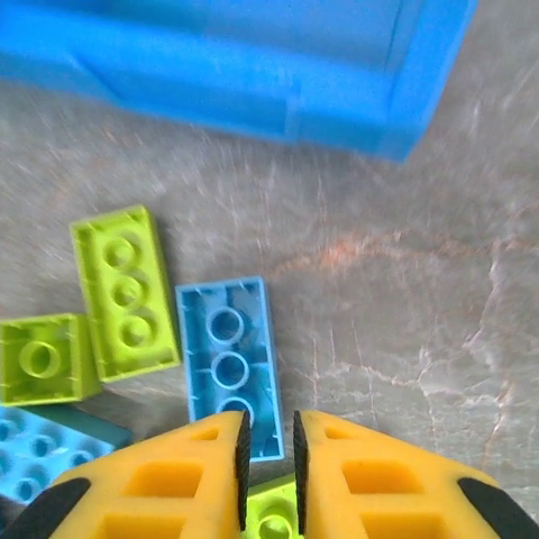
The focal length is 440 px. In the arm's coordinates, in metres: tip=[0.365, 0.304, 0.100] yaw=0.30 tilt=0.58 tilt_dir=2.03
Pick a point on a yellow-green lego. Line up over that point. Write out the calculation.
Yellow-green lego: at (272, 522)
Where the gripper would land: (294, 378)
Offset right in the picture ≈ -0.008 m
Offset up in the picture ≈ -0.053 m
Picture right, in the arm's axes = (cos(yaw), sin(yaw)) = (cos(0.30), sin(0.30)) = (0.955, 0.296)
Picture up, in the arm's axes = (-sin(yaw), cos(yaw)) = (-0.296, 0.955)
Move = offset right · picture right + offset up · picture up = -0.008 · (0.955, 0.296) + (-0.053) · (-0.296, 0.955) = (0.008, -0.053) m
Goal = tip + move = (0.365, 0.304) + (0.008, -0.053) = (0.373, 0.251) m
Distance to move = √(0.008² + (-0.053)²) = 0.054 m
Lined up already (within 0.02 m)? 0.054 ≥ 0.02, so no
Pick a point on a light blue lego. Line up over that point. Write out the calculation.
Light blue lego: at (230, 348)
Where the gripper would land: (294, 378)
Offset right in the picture ≈ -0.022 m
Offset up in the picture ≈ 0.012 m
Picture right, in the arm's axes = (cos(yaw), sin(yaw)) = (cos(0.30), sin(0.30)) = (0.955, 0.296)
Picture up, in the arm's axes = (-sin(yaw), cos(yaw)) = (-0.296, 0.955)
Move = offset right · picture right + offset up · picture up = -0.022 · (0.955, 0.296) + 0.012 · (-0.296, 0.955) = (-0.025, 0.005) m
Goal = tip + move = (0.365, 0.304) + (-0.025, 0.005) = (0.340, 0.309) m
Distance to move = √((-0.025)² + 0.005²) = 0.025 m
Lined up already (within 0.02 m)? 0.025 ≥ 0.02, so no
